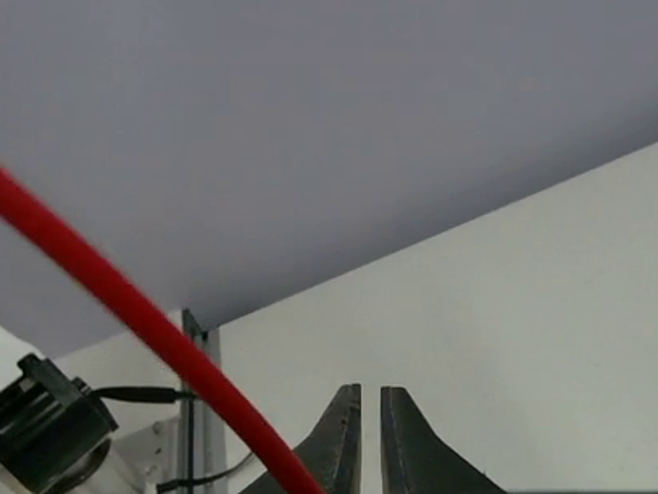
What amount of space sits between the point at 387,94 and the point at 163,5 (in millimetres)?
241

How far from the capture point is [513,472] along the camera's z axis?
43.8 centimetres

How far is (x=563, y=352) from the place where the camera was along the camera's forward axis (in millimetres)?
518

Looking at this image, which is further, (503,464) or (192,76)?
(192,76)

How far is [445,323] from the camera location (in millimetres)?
605

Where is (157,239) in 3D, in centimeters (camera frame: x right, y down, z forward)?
(-19.4, -0.7, 74.2)

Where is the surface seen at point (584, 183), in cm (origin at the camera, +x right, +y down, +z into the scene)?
(29.6, -7.4, 72.1)

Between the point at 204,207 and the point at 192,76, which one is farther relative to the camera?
the point at 204,207

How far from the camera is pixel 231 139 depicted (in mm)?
703

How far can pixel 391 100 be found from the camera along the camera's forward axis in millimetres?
711

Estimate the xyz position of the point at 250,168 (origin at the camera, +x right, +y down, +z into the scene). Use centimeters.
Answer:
(-8.5, -8.5, 72.0)

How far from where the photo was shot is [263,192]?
73.5 cm

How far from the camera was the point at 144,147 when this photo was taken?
0.693 metres

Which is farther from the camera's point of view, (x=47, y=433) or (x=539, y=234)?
(x=539, y=234)

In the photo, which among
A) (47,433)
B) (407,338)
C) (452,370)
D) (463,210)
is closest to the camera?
(47,433)

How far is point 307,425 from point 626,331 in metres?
0.287

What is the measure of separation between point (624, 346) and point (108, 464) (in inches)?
16.61

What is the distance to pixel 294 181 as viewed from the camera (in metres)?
0.735

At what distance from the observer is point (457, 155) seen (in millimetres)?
751

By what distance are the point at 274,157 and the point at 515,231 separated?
278mm

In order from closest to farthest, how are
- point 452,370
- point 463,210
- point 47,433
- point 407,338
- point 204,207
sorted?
point 47,433 → point 452,370 → point 407,338 → point 204,207 → point 463,210

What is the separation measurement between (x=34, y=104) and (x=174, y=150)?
138 millimetres

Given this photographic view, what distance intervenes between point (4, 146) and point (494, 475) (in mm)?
568
